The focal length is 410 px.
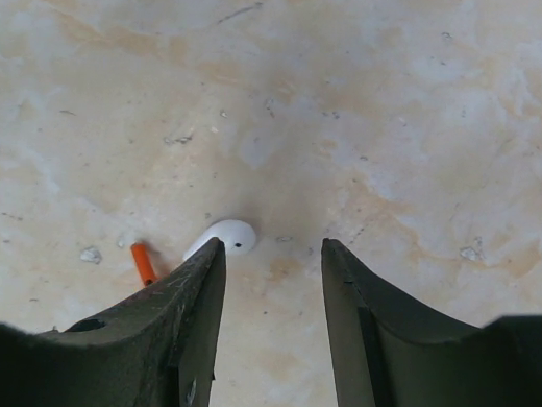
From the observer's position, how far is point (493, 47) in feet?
0.536

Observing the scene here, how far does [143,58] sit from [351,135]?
0.296ft

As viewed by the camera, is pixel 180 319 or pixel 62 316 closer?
pixel 180 319

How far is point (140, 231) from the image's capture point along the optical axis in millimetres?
180

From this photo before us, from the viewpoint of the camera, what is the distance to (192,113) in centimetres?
16.8

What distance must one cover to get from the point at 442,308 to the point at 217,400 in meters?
0.117

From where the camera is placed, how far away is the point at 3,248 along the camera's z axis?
181 mm

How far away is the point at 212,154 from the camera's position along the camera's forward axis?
172 mm

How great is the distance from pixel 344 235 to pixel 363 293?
0.297ft

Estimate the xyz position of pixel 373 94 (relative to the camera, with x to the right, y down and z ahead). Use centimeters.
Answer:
(4.3, -4.5, 16.7)

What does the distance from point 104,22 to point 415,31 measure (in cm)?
12.4

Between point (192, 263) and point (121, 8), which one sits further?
point (121, 8)

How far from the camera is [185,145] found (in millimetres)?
171

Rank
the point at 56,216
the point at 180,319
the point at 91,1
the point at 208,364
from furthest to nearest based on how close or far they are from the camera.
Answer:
1. the point at 56,216
2. the point at 91,1
3. the point at 208,364
4. the point at 180,319

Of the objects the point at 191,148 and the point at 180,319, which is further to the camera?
the point at 191,148

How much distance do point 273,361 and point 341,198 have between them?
0.085 metres

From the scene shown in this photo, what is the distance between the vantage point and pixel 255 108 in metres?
0.168

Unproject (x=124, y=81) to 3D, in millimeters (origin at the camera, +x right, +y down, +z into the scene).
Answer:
(-59, -49, 165)

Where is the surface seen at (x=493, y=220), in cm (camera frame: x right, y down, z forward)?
(10.1, 0.8, 18.2)

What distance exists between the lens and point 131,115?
0.168 meters

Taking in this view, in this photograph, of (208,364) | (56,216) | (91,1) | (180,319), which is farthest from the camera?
(56,216)

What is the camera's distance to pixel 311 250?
0.183 meters

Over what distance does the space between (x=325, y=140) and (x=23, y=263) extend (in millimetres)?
142
